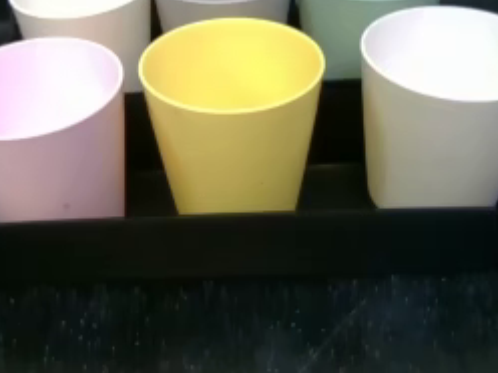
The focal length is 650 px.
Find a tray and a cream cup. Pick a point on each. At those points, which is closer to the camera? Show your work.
Tray: pixel (239, 239), depth ≈ 26.3 cm
Cream cup: pixel (458, 101), depth ≈ 22.6 cm
Depths: 22.6 < 26.3
Closer to the camera: cream cup
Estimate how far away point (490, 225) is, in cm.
25.5
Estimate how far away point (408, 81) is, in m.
0.280
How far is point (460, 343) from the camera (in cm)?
24.9
